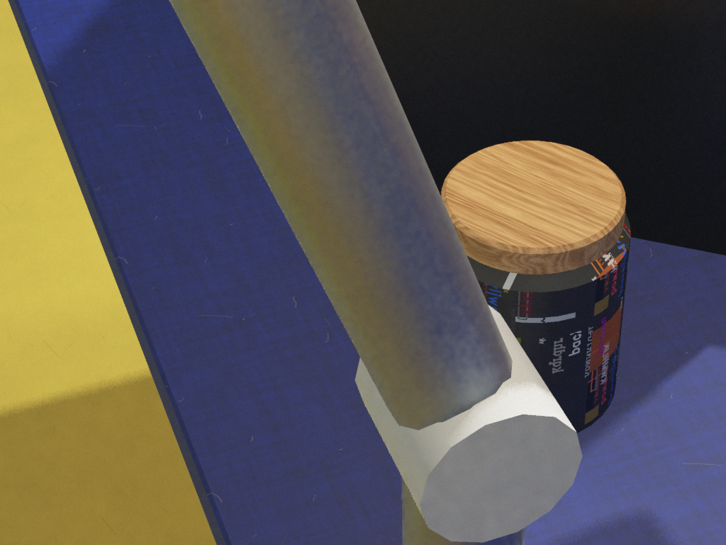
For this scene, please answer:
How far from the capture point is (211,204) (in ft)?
3.011

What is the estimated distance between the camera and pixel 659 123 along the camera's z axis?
836mm

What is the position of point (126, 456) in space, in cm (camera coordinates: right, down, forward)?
(-23.8, 18.5, 167.7)

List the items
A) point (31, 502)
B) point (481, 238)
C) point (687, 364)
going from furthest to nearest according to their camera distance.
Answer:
point (31, 502)
point (687, 364)
point (481, 238)

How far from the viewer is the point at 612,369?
2.513ft

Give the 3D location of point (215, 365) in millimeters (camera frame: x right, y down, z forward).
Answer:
(-73, 46, 819)

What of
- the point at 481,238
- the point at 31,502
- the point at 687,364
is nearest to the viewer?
the point at 481,238

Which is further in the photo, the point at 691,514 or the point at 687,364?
the point at 687,364

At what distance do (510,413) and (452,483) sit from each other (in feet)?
0.101

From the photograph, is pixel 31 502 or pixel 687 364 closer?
pixel 687 364

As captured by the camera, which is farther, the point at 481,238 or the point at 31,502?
the point at 31,502

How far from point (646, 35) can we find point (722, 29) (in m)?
0.037

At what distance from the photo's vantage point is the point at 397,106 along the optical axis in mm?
469

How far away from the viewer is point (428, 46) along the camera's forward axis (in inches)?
33.62

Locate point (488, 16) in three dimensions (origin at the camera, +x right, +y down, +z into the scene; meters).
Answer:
(0.062, -0.127, 0.830)

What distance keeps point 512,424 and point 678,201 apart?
359mm

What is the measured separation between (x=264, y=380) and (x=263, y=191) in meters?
0.151

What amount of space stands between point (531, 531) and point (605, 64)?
0.240m

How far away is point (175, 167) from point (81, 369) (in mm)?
869

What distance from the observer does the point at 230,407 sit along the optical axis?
796 millimetres

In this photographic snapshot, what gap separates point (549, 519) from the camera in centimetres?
73.8

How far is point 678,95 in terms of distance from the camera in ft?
2.696

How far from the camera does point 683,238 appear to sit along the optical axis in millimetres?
876
